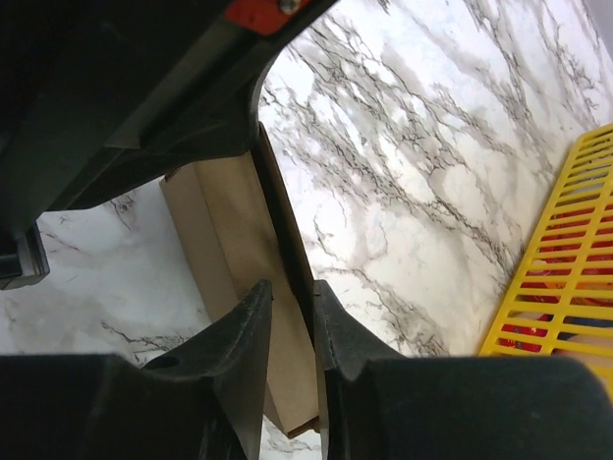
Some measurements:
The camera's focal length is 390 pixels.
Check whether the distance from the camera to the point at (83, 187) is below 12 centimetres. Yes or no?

yes

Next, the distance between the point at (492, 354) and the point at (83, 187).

33.9 centimetres

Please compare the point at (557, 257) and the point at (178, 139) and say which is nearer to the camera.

the point at (178, 139)

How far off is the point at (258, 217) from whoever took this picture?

16.1 centimetres

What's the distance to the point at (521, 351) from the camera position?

30.3 centimetres

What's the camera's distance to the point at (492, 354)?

32.5 centimetres

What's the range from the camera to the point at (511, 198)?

39.0 centimetres

